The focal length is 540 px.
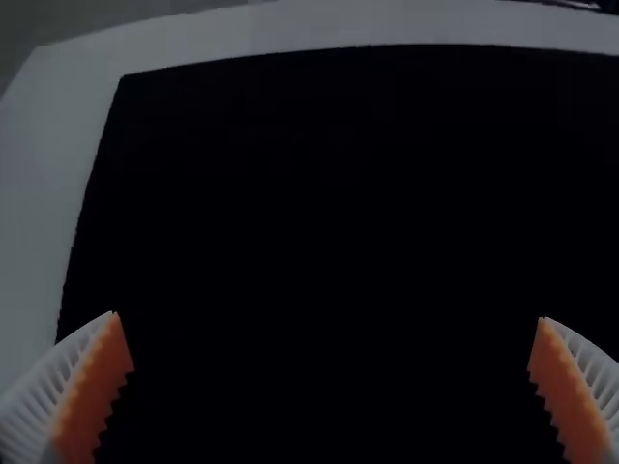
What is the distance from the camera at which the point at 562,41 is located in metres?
0.795

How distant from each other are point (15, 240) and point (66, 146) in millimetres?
154

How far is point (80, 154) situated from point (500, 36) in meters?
0.656

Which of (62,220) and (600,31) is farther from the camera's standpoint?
(600,31)

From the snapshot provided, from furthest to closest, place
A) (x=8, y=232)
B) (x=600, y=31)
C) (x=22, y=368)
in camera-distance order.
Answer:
(x=600, y=31) → (x=8, y=232) → (x=22, y=368)

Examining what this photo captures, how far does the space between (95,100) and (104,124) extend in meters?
0.076

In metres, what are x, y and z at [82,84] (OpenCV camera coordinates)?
(-0.368, -0.231, 0.670)

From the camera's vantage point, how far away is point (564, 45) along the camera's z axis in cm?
78.2

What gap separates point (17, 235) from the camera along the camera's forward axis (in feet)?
1.541

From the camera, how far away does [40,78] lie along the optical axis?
69.9 cm

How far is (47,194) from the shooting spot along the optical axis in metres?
0.510

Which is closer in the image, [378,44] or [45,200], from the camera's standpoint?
[45,200]

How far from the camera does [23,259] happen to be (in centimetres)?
44.8

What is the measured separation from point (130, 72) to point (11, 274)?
0.374m

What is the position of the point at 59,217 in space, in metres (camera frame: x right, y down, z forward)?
(-0.284, -0.025, 0.486)

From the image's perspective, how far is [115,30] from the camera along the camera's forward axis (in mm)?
804

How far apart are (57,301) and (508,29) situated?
2.587 ft

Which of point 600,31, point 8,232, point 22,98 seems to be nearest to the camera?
point 8,232

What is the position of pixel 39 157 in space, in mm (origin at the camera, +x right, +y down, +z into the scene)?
(-363, -105, 557)

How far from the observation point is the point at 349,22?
784mm

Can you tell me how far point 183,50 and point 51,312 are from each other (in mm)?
468

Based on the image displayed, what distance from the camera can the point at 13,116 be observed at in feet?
2.063
